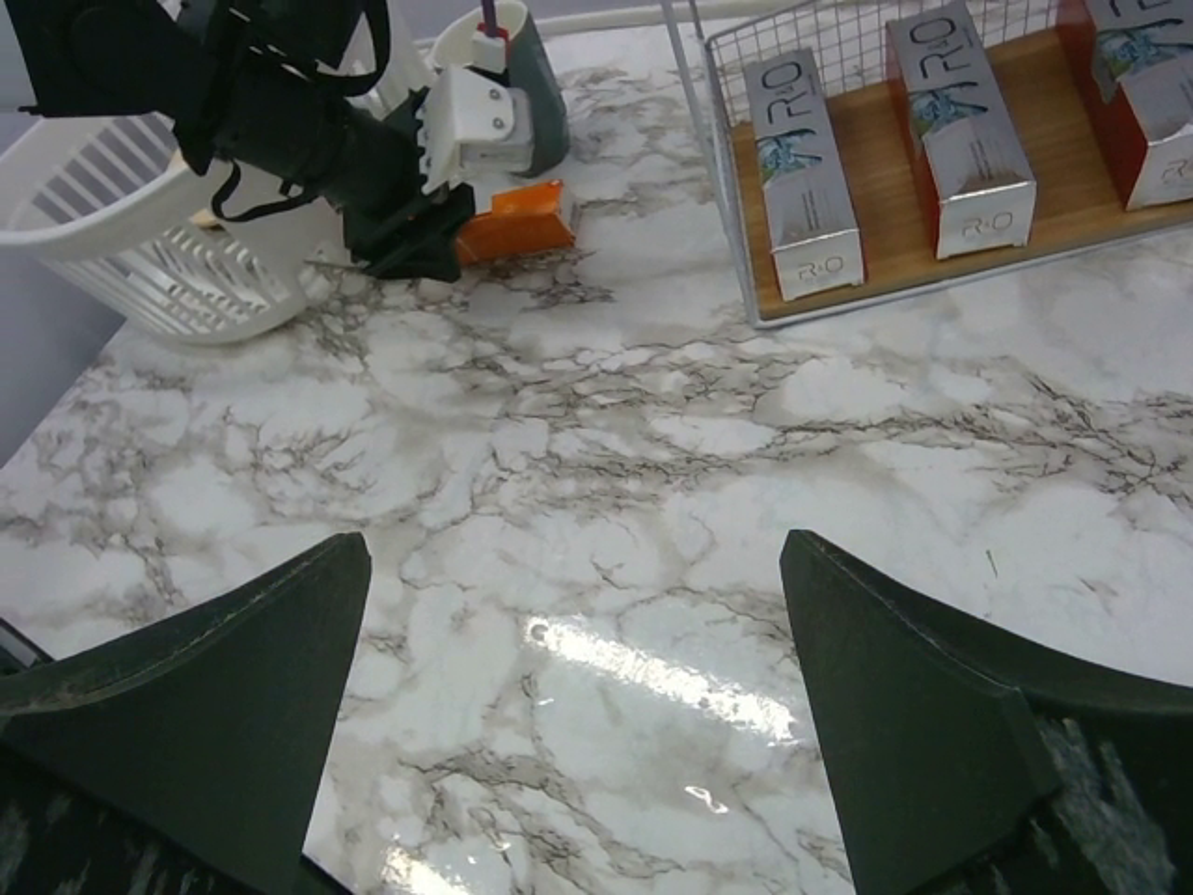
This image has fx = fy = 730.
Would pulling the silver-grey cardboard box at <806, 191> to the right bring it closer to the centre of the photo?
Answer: no
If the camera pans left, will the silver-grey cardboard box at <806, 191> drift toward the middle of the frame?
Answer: no
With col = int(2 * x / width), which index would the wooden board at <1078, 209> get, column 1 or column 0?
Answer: column 1
